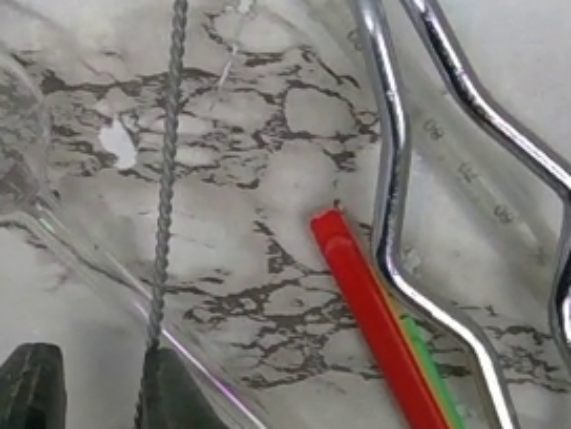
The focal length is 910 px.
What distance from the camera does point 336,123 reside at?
16.4 cm

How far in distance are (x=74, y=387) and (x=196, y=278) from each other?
0.102ft

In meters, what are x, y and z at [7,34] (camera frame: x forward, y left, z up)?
(0.158, 0.050, 0.032)

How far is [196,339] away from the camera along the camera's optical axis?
0.166 meters

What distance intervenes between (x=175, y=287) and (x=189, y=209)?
15 millimetres

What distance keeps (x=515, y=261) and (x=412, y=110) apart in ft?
0.106

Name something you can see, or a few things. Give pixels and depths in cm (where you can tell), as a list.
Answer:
- red-tipped dropper (397, 366): 16.6 cm
- metal wire clamp (374, 36)

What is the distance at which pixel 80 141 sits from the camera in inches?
6.35

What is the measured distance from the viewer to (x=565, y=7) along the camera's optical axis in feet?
0.540

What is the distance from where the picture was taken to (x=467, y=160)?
0.165m

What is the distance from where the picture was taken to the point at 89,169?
6.37 inches

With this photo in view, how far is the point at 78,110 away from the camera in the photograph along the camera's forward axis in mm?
161

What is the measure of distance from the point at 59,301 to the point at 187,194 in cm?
3.1

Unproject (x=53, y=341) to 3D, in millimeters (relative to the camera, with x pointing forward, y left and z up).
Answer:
(165, 43, -24)

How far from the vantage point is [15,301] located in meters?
0.164
